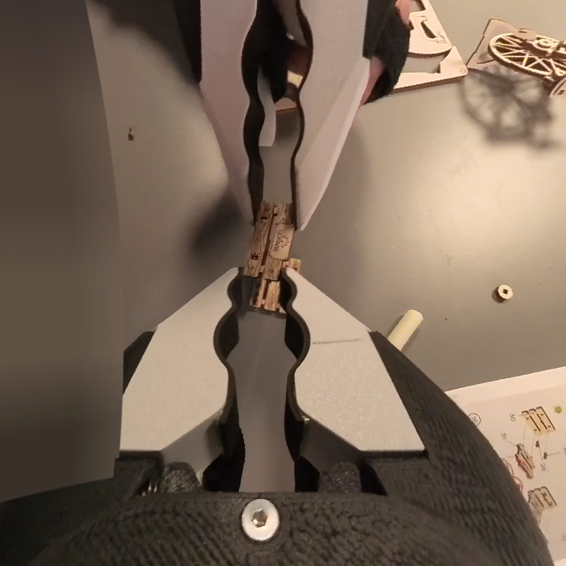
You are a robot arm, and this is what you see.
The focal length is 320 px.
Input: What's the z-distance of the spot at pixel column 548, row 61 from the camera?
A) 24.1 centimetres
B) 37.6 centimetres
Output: A)
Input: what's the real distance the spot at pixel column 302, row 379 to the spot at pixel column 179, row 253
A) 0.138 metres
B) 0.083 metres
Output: A)
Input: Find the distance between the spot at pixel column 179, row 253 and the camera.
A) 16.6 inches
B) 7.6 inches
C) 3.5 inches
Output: B)
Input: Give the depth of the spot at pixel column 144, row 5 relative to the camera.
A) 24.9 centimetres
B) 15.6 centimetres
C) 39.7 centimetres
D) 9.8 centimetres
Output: A)
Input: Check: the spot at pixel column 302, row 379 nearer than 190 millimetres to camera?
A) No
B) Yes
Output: B)
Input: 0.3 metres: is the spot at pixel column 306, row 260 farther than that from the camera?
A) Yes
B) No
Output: B)
